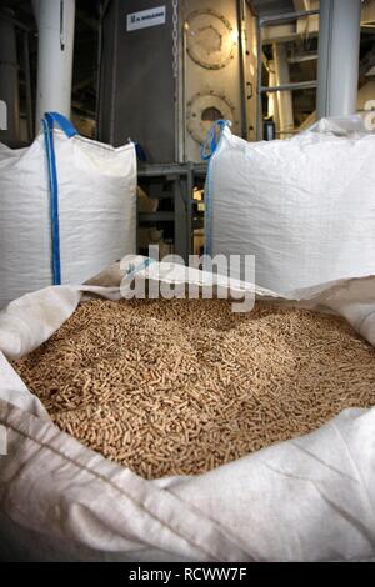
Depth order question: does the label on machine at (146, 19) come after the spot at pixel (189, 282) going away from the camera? yes
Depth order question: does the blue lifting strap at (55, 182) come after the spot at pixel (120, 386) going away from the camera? yes
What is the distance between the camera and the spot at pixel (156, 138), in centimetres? about 473 centimetres
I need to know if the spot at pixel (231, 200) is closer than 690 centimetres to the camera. yes
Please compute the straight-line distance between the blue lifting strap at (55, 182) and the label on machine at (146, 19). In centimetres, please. about 201 centimetres
